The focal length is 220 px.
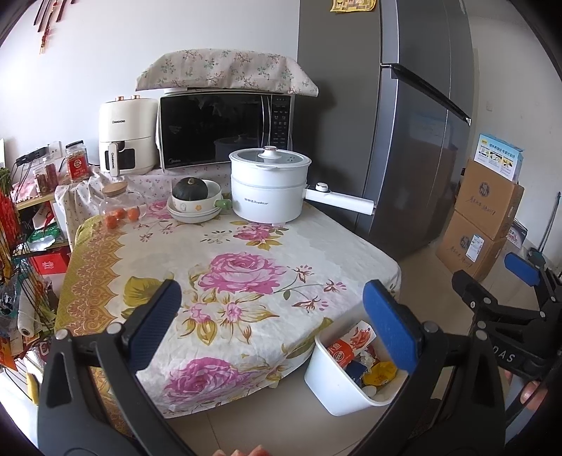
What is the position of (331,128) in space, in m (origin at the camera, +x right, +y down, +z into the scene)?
(0.233, -0.361, 0.771)

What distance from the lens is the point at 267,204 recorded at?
564 mm

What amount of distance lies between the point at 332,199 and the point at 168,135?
0.532 meters

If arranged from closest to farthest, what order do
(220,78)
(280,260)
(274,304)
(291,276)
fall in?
1. (274,304)
2. (291,276)
3. (280,260)
4. (220,78)

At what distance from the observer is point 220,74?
53.3 centimetres

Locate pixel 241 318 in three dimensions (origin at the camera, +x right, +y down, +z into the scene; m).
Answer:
(-0.050, 0.165, 0.335)

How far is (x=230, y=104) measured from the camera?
24.25 inches

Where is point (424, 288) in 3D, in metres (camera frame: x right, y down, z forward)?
(0.709, 0.315, 0.780)

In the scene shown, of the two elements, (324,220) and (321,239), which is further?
(324,220)

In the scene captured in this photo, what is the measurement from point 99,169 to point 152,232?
0.419 metres

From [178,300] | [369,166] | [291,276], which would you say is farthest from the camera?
[369,166]

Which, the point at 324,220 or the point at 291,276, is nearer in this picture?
the point at 291,276

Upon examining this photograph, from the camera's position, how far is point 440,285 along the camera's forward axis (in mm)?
791

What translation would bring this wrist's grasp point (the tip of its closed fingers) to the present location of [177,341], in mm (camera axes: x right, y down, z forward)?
(-148, 156, 148)

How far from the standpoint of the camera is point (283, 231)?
58.7 centimetres

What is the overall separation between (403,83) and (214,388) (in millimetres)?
837

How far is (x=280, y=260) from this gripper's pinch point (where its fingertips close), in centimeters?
35.3

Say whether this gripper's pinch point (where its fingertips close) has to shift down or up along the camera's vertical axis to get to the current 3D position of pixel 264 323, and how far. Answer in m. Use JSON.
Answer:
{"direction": "down", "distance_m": 0.135}

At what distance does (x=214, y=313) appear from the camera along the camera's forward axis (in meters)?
0.340

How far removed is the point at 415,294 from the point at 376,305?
92.3 cm

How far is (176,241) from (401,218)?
790 mm

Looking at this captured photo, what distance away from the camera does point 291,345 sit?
11.80 inches

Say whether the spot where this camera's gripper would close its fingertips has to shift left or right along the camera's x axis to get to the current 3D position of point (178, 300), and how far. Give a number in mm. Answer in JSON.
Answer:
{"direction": "left", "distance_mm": 48}

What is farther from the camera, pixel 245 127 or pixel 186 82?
pixel 245 127

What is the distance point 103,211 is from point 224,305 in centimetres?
44.5

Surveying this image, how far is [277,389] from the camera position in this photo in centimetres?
45.2

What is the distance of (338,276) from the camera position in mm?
436
